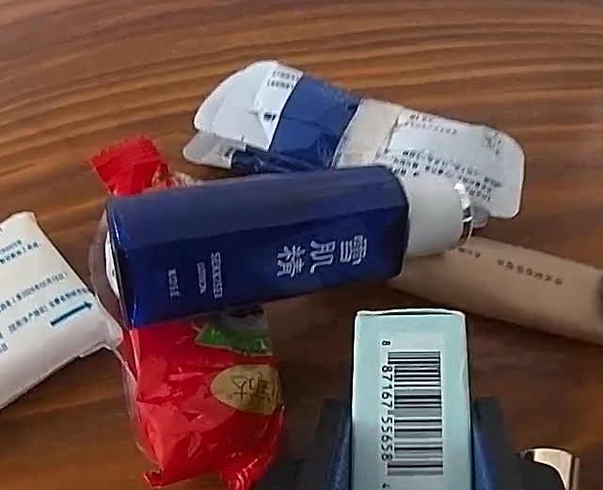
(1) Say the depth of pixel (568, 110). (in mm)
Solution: 226
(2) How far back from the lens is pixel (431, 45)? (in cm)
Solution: 25.6
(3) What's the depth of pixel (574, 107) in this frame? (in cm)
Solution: 22.8
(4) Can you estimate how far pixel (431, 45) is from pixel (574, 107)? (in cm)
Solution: 7.3
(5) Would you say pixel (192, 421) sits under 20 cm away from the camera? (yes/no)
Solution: Yes
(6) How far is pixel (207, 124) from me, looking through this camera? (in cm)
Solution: 18.1
